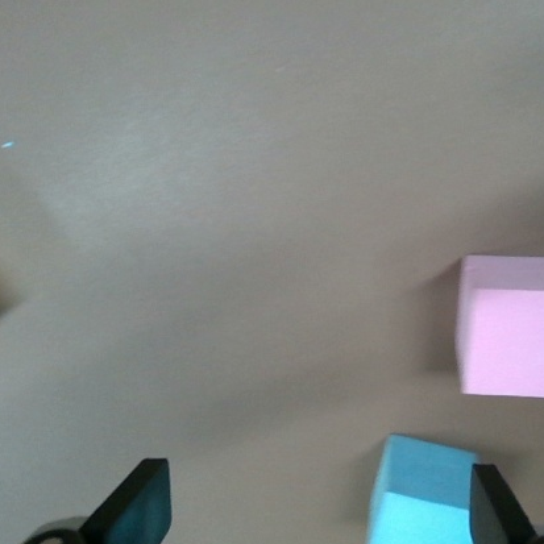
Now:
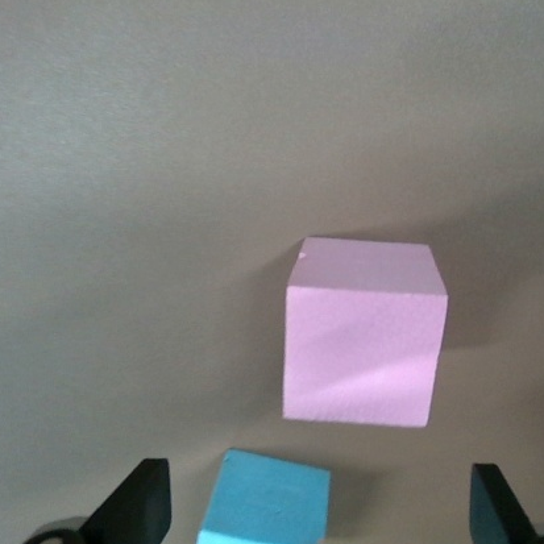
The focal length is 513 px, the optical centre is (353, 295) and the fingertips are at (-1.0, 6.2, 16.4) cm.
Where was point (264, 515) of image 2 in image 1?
[431, 483]
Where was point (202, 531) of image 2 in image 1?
[385, 494]
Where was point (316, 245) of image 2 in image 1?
[479, 260]
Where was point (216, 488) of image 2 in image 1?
[387, 462]
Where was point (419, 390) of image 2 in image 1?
out of view
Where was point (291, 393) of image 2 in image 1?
[470, 372]
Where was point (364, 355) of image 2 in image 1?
[529, 341]
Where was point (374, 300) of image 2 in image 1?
[537, 298]
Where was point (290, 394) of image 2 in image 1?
[469, 373]
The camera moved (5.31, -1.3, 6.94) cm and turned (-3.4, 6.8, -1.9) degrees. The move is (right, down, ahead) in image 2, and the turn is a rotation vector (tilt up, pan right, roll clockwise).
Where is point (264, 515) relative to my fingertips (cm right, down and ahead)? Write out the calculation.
Same point in image 1: (431, 483)
Lens distortion: small
Without the rotation = (431, 483) rotated by (3.4, -6.8, 1.9) degrees = (363, 449)
Shift in x = 363 - 264 = 99 px
Pixels from centre = 363 - 353 = 10 px
Depth = (focal length · move right - pixels from centre · move ahead) / shift = (513 · 5.31 - 10 · 6.94) / 99 = (2724.03 - 69.4) / 99 = 2654.63 / 99 = 26.8 cm
Right of the camera = (x - centre x) · depth / focal length = (264 - 353) · 26.8 / 513 = -4.6 cm
Down from the camera = (y - centre y) · depth / focal length = (515 - 295) · 26.8 / 513 = 11.5 cm
Offset = (right, down, depth) - fingertips = (-4.6, 11.5, 26.8) - (-1.0, 6.2, 16.4) = (-3.6, 5.3, 10.4) cm
If I closed now, would that point be between the fingertips? no
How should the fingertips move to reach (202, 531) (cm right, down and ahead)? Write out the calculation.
Same point in image 1: (385, 494)
Lens distortion: small
Without the rotation = (385, 494) rotated by (3.4, -6.8, 1.9) degrees = (318, 460)
Shift in x = 318 - 202 = 116 px
Pixels from centre = 318 - 353 = -35 px
Depth = (focal length · move right - pixels from centre · move ahead) / shift = (513 · 5.31 - (-35) · 6.94) / 116 = (2724.03 - (-242.9)) / 116 = 2966.93 / 116 = 25.6 cm
Right of the camera ≈ -7.6 cm
Down from the camera ≈ 11.9 cm
Offset = (right, down, depth) - fingertips = (-7.6, 11.9, 25.6) - (-1.0, 6.2, 16.4) = (-6.6, 5.7, 9.2) cm
If I closed now, would that point be between the fingertips? no
